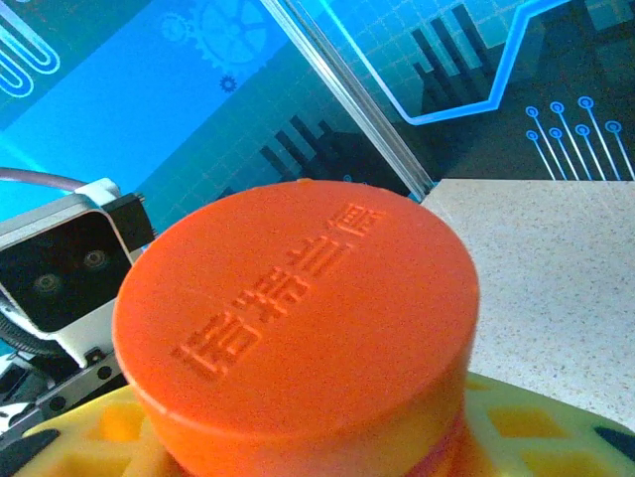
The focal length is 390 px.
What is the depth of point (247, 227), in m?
0.07
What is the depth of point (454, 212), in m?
0.71
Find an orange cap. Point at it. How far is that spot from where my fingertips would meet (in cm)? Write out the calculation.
Where the fingertips would meet: at (324, 387), depth ≈ 9.3 cm
Orange cap: at (294, 332), depth ≈ 5.1 cm
Forward = object depth - fingertip depth = 5.1 - 9.3 = -4.2 cm
Right of the fingertips ≈ -0.5 cm
Down from the fingertips ≈ -2.3 cm
Distance = sqrt(forward^2 + right^2 + down^2) = sqrt((-4.2)^2 + (-0.5)^2 + (-2.3)^2) = 4.8 cm
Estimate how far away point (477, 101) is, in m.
0.59
